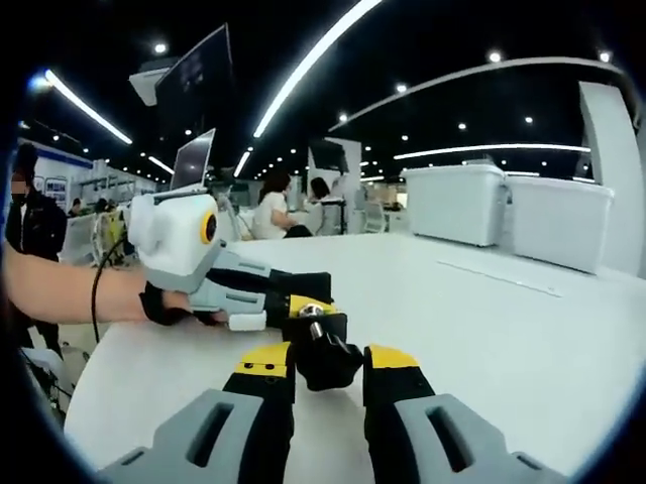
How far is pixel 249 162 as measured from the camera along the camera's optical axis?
490.6cm

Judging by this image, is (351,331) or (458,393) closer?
(458,393)

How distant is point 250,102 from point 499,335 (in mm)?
4225

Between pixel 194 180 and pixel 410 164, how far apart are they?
5285 millimetres

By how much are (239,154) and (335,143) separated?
3.797 metres

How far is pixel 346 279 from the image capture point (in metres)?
0.339

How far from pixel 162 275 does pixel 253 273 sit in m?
0.090

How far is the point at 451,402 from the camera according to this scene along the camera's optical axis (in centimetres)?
4.6

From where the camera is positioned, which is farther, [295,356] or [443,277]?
[443,277]

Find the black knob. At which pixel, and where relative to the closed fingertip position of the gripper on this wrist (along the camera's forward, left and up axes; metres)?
(328, 358), offset (-0.033, 0.013, -0.002)

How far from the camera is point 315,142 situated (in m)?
1.913

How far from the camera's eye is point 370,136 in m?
4.805

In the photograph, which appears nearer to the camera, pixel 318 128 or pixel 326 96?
pixel 326 96

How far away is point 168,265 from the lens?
11.9cm

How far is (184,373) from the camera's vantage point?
0.107 metres

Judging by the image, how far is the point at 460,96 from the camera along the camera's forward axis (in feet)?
8.417

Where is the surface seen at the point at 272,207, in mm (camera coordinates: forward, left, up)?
(1737, 509, 304)

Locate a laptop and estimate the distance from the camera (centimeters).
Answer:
[192, 159], 70.3 centimeters

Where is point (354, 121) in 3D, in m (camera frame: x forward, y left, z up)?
(4.198, -0.502, 2.721)
